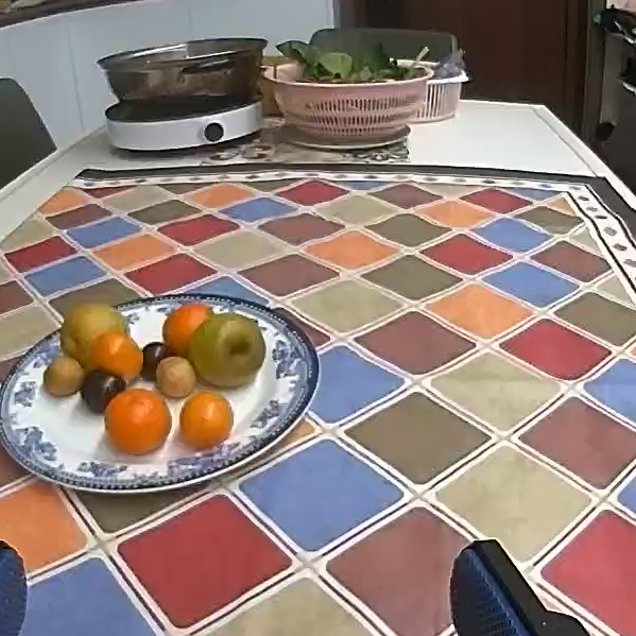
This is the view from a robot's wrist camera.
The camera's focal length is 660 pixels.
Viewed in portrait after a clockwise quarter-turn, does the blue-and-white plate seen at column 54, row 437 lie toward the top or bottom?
Top.
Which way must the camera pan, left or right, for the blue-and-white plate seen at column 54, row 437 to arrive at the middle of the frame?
Left.
